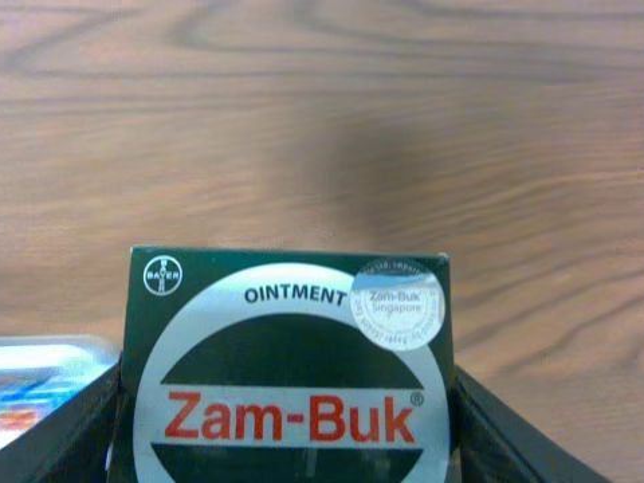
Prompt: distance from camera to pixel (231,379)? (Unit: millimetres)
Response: 75

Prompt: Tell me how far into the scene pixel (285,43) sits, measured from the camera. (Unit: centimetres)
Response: 32.1

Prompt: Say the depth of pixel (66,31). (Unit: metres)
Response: 0.323

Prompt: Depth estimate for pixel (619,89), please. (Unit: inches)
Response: 12.3

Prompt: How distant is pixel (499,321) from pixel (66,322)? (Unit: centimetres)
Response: 27.1

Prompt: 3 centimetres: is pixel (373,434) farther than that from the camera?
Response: Yes

